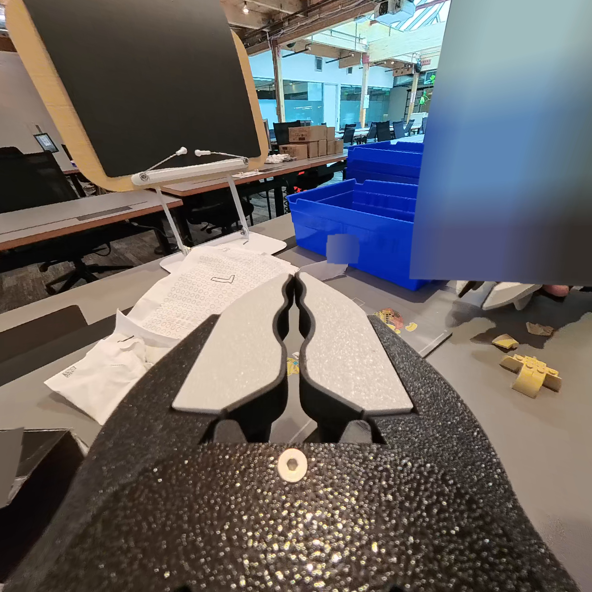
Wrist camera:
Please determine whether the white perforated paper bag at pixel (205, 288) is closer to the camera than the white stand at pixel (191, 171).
Yep.
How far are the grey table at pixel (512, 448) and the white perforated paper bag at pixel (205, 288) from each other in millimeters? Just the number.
355
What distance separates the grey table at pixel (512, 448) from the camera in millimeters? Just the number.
191
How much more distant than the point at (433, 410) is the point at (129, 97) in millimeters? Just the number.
319
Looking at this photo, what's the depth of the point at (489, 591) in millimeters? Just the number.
36
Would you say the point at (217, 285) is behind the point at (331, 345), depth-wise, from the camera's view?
Yep.
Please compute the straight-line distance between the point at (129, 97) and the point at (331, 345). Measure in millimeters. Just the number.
515
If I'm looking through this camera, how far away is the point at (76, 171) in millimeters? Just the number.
2922
